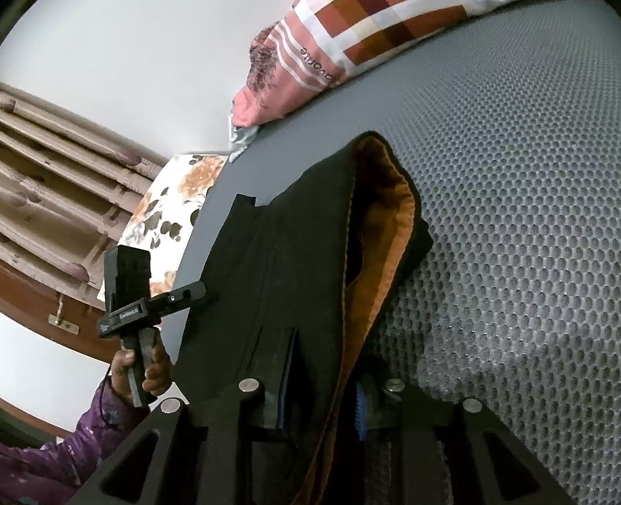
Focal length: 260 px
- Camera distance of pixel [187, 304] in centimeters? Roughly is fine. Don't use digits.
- twenty-five centimetres
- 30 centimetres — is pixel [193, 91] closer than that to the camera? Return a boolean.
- false
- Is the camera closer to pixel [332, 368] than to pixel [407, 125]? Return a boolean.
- true
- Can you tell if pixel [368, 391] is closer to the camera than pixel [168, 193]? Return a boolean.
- true
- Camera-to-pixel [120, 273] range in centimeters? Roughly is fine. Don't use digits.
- twenty-five centimetres
